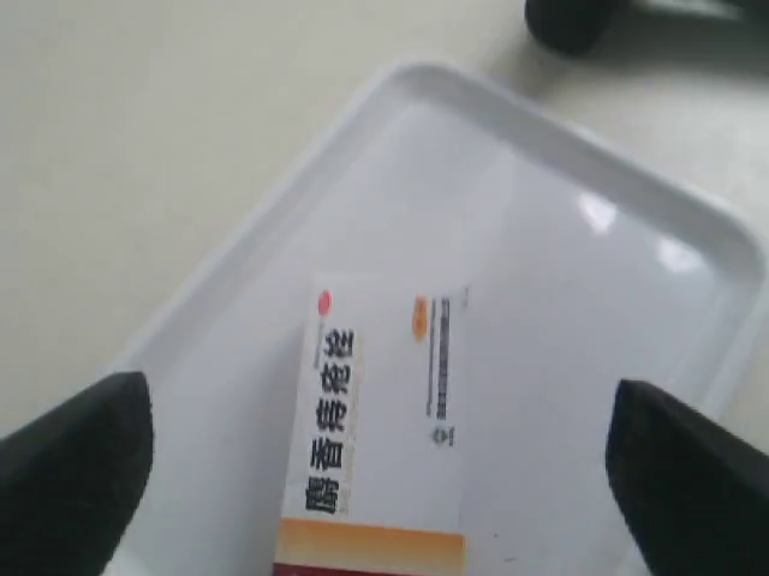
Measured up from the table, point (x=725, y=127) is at 0.0 inches.
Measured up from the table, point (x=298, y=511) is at 1.4 inches.
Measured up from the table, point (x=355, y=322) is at 1.4 inches.
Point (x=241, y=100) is 0.0 inches above the table.
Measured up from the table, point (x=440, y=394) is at 1.4 inches.
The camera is 9.3 inches above the table.
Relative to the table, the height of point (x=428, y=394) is 1.4 inches.
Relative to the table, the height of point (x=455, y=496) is 1.4 inches.
